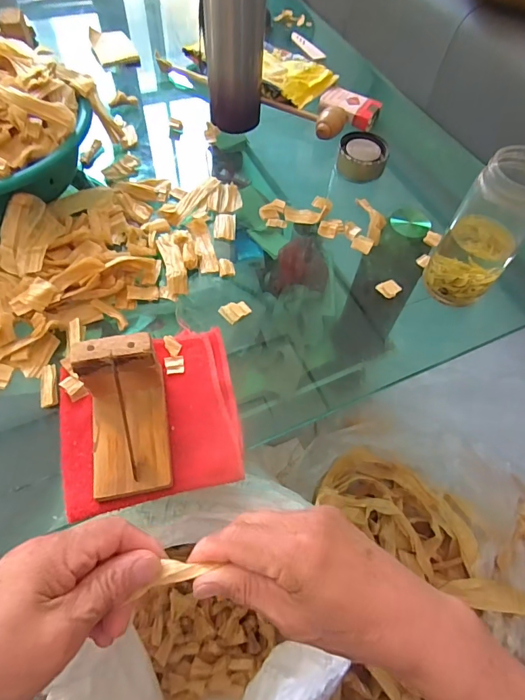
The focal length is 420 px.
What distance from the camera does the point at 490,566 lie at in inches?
26.22

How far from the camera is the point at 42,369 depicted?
0.39m

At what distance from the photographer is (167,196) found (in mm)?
524

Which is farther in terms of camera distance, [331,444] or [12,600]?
[331,444]

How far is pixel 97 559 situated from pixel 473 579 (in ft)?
2.12

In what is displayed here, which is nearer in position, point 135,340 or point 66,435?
point 135,340

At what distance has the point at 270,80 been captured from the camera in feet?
2.01

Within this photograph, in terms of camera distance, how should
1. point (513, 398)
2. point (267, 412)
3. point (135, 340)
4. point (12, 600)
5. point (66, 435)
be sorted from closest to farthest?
point (12, 600)
point (135, 340)
point (66, 435)
point (267, 412)
point (513, 398)

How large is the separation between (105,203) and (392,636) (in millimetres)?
499

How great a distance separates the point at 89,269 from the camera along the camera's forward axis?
417 millimetres

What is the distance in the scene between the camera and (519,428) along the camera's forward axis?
88.0cm

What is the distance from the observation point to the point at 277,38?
0.79m

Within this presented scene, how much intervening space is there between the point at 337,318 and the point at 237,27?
44.4 cm

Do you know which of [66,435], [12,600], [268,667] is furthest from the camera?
[268,667]

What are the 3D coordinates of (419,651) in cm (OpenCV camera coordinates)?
(8.1, 15.7, 21.7)

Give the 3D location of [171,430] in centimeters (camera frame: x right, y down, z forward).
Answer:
(-8.1, 7.2, 37.0)

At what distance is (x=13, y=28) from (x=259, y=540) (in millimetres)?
671

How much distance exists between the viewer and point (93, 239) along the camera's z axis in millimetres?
464

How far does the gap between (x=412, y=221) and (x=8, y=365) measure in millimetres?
487

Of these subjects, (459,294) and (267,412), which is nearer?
(459,294)

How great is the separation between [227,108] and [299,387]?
43.2 cm

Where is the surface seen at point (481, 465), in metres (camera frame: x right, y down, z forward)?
(0.351, 0.185, 0.669)

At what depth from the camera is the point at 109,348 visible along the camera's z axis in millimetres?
319
